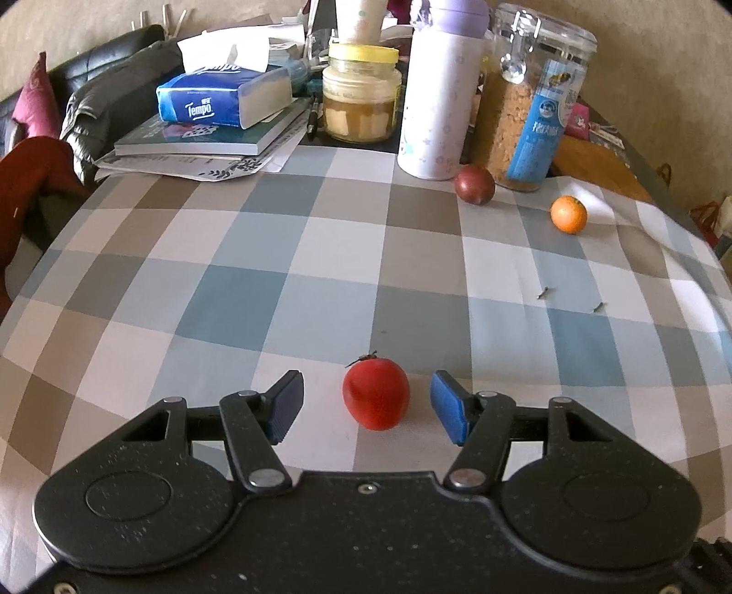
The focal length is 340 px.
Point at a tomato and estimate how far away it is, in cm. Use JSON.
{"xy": [376, 394], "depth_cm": 16.1}
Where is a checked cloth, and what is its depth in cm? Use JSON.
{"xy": [320, 256], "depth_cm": 25.4}
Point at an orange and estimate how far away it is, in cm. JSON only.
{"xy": [568, 213], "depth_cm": 28.2}
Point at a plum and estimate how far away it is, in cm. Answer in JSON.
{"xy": [475, 184], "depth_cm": 28.8}
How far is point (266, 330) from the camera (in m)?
0.211
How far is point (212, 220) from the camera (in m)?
0.274
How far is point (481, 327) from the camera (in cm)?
22.2
